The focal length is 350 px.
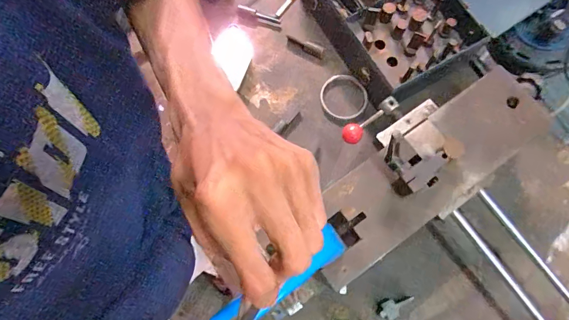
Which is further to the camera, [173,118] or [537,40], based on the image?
[537,40]

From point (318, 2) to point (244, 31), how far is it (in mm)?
151

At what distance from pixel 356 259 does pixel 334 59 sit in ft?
1.180

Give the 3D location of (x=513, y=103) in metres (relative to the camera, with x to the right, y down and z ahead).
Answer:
(0.326, -0.081, 0.494)

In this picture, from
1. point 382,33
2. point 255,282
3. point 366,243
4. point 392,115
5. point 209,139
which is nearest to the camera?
point 255,282

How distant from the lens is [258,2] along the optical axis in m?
0.652

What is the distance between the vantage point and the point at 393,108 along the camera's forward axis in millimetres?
504

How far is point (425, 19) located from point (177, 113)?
0.528 metres

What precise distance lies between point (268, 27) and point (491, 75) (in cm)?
38.5

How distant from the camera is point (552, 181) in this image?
1.873 feet

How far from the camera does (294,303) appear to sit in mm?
480

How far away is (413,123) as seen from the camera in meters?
0.487

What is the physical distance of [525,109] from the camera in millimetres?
509

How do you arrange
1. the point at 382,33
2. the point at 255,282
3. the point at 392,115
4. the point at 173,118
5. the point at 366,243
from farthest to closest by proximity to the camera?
the point at 382,33, the point at 392,115, the point at 366,243, the point at 173,118, the point at 255,282

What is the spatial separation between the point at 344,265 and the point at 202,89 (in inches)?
11.71

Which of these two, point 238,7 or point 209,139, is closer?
point 209,139

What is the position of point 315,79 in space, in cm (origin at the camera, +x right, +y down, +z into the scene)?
(5.8, -14.9, 64.1)

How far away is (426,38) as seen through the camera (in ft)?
1.938

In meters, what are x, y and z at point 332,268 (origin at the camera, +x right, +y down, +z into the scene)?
(0.060, 0.136, 0.432)

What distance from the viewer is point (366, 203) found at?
45.8cm

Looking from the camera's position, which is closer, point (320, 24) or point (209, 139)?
point (209, 139)

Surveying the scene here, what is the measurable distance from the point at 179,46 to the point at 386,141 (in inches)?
12.49

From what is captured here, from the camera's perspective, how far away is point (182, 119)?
22.6cm
